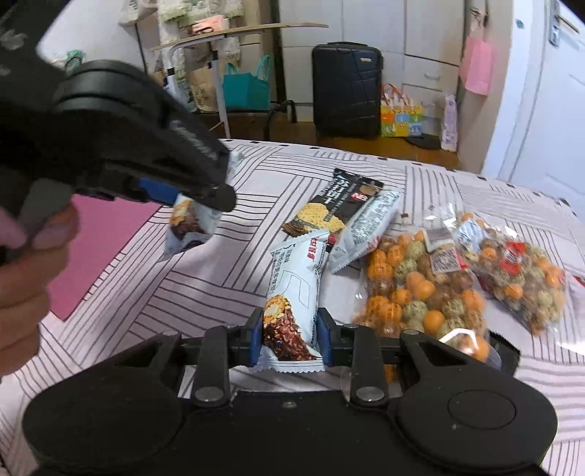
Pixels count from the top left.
What's the z-distance of the surface at (x=249, y=52) from the camera? Roughly is fine. The distance between the lens and the surface at (x=249, y=52) is 1.4 meters.
What's the z-distance of the surface at (x=368, y=78) from the camera? Roughly is fine. The distance between the lens and the surface at (x=368, y=78) is 1.1 meters.
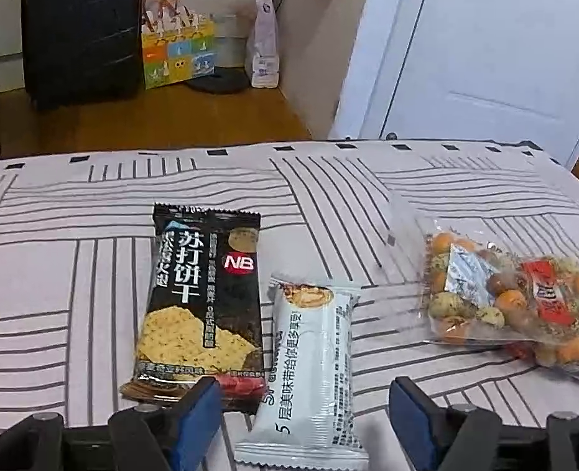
What's the z-distance of the surface at (x=102, y=205) from the camera? Roughly is fine. The distance between the lens and the surface at (x=102, y=205) is 0.3 meters.
What's the z-distance of the surface at (x=169, y=185) from the camera? Roughly is fine. The distance between the lens and the surface at (x=169, y=185) is 0.3 meters.
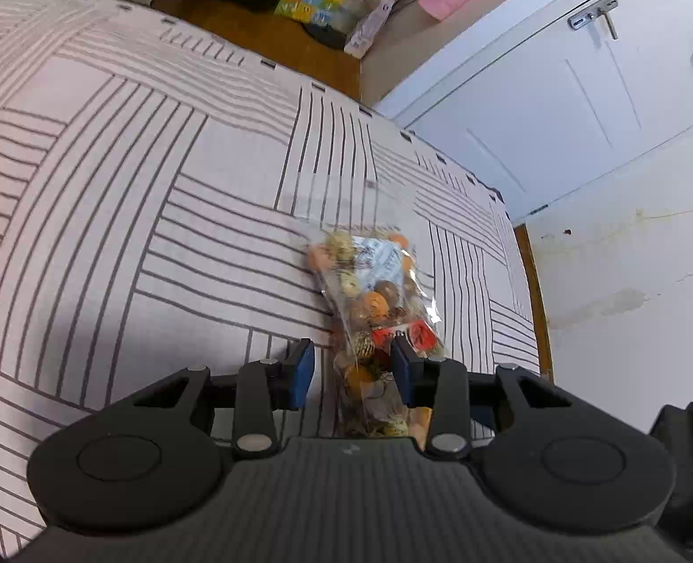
What's the z-distance of the surface at (x=553, y=311) from the camera? Roughly is fine. The distance between the lens and the surface at (x=553, y=311) is 1.3 meters.
What's the z-distance of the surface at (x=286, y=143) from the camera? Roughly is fine. The distance between the lens and the surface at (x=286, y=143) is 0.2 meters.
